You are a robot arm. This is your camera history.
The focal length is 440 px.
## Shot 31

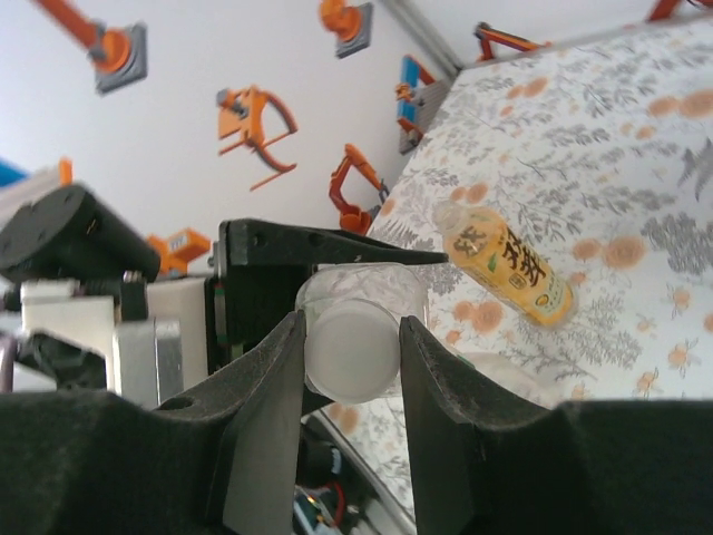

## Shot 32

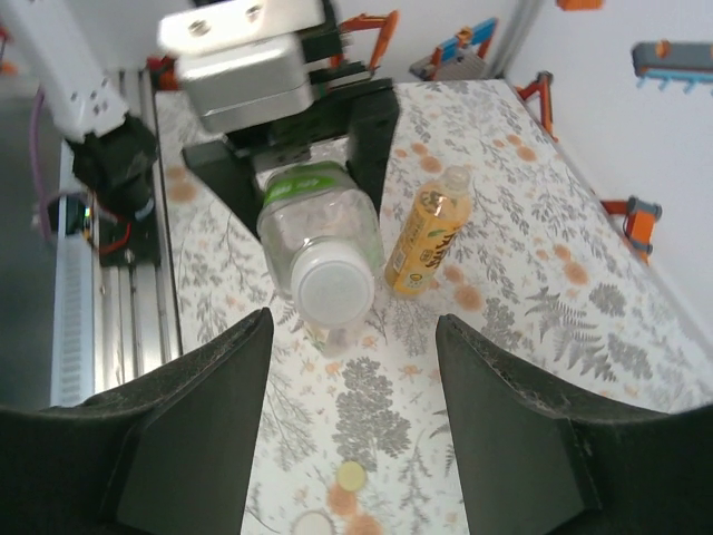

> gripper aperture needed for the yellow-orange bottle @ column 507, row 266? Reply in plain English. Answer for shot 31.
I'd estimate 5.4 cm.
